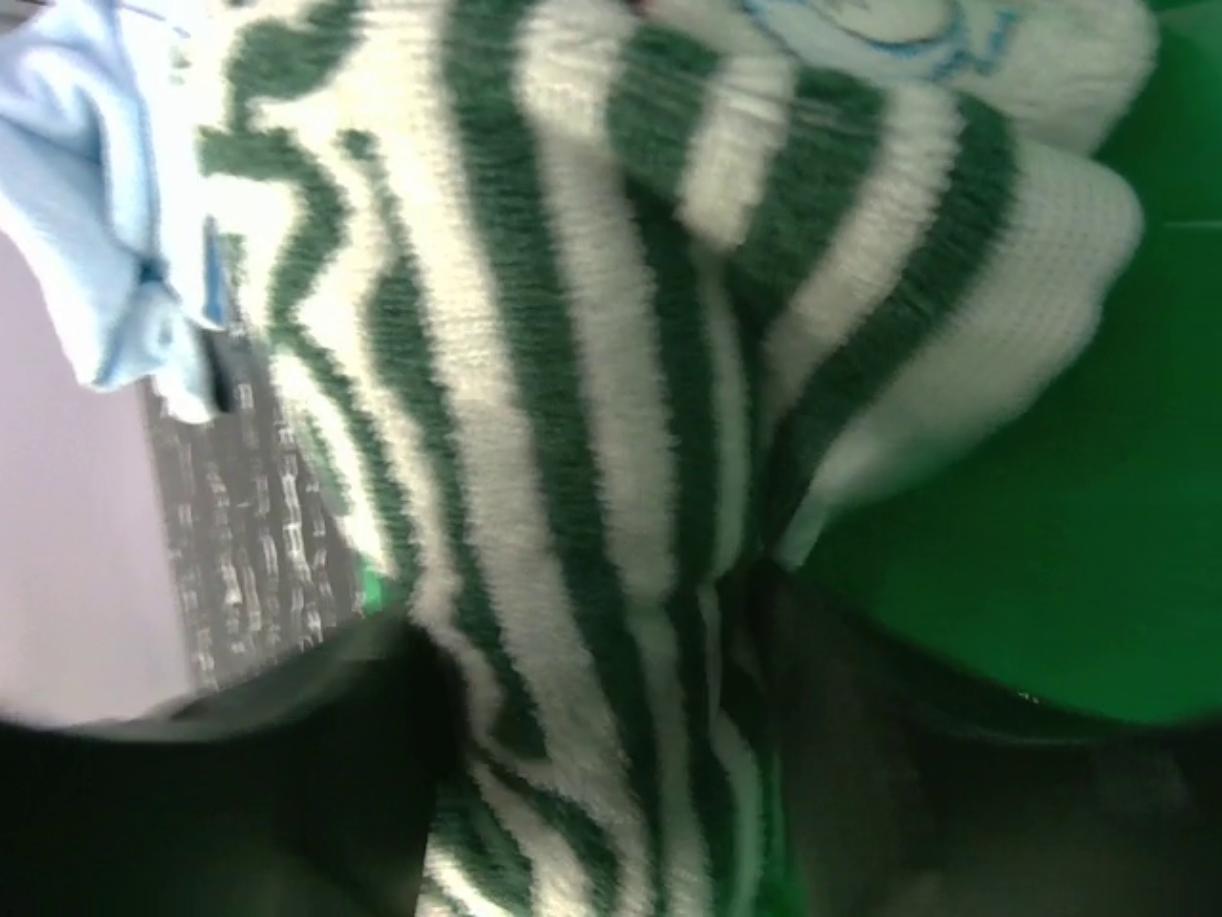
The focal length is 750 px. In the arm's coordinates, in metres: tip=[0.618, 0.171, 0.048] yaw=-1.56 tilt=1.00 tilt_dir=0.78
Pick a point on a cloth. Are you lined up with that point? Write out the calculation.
Cloth: pixel (596, 281)
Where the gripper would land if it went straight down: (721, 528)
Gap right in the picture ≈ 0.045 m (as if seen from straight overhead; perspective puts the point's pixel left of the landing spot)
Gap up in the picture ≈ 0.054 m
Picture right, in the arm's axes = (cos(yaw), sin(yaw)) = (cos(-1.56), sin(-1.56)) = (0.011, -1.000)
Picture up, in the arm's axes = (-sin(yaw), cos(yaw)) = (1.000, 0.011)
Move = gap right × picture right + gap up × picture up = 0.045 × (0.011, -1.000) + 0.054 × (1.000, 0.011) = (0.054, -0.044) m
New position = tip + move = (0.618, 0.171) + (0.054, -0.044) = (0.672, 0.127) m
Distance to move = √(0.054² + (-0.044)²) = 0.070 m
Lined up (within 0.02 m)? 0.070 ≥ 0.02, so no
